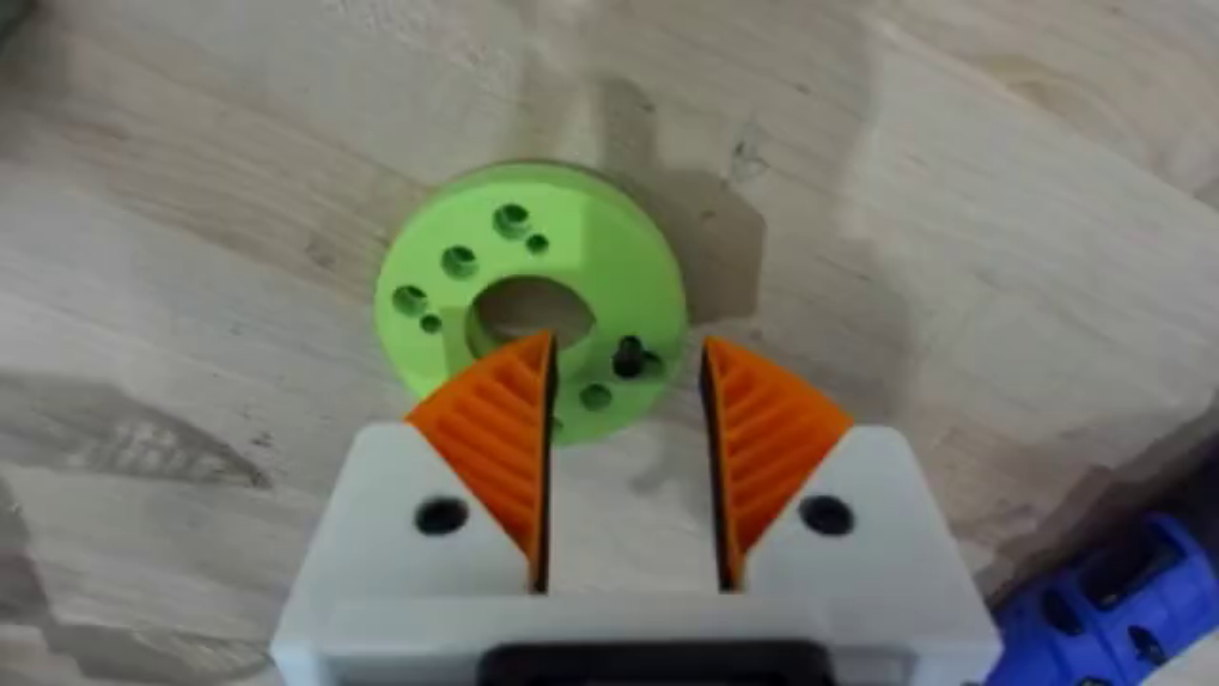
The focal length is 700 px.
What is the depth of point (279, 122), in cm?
18.6
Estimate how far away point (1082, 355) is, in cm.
22.5
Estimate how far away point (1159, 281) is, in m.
0.211
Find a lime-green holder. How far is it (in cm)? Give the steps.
Pixel: (612, 267)
Edge pixels: (389, 246), (682, 343)
Apparent size = sqrt((682 - 389)^2 + (343 - 246)^2) = 309 px
True size: about 8.5 cm
Distance from the camera = focal length * true size / apparent size = 700 * 8.5 / 309 = 19.3 cm
